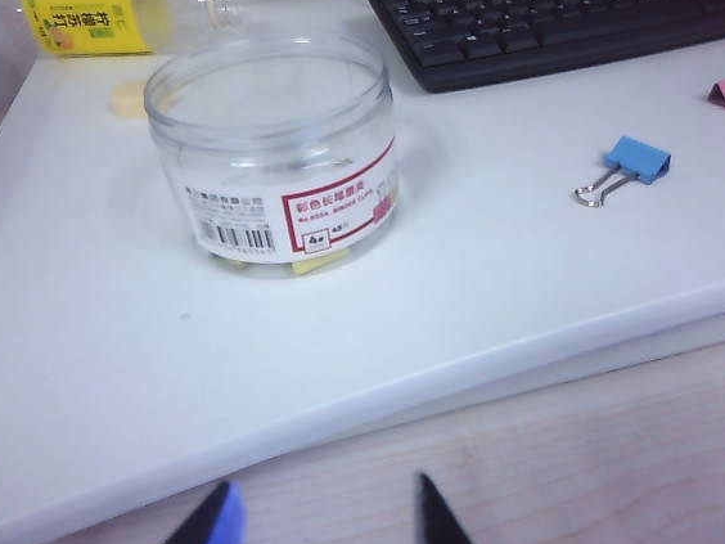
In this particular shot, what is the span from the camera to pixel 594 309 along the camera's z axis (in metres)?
0.213

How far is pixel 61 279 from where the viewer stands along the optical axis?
0.257 m

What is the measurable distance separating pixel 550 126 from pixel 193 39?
272 mm

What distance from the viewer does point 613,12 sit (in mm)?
355

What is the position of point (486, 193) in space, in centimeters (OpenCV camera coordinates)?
(5.8, -3.7, 27.2)

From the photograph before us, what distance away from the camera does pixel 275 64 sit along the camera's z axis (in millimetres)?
258

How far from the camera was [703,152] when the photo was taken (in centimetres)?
27.8

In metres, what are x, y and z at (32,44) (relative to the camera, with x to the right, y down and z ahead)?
(-0.250, -0.173, 0.451)

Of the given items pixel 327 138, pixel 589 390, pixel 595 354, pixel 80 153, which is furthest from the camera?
pixel 80 153

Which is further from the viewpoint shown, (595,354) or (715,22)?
(715,22)

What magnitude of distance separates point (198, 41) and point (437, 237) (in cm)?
28.7

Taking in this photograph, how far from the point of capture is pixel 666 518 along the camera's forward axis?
21.1 cm

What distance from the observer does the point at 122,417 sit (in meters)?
0.200

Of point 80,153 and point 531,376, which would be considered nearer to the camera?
point 531,376

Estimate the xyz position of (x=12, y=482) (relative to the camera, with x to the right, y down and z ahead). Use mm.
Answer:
(-108, 65, 186)

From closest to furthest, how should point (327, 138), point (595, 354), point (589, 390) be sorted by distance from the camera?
point (327, 138) → point (595, 354) → point (589, 390)

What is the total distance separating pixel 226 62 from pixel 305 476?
180 millimetres

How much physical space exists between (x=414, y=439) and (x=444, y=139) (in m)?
0.158

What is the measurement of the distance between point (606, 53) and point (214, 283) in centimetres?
27.2

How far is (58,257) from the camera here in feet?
0.881

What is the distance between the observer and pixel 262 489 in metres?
0.229

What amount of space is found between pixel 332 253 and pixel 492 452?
0.103m
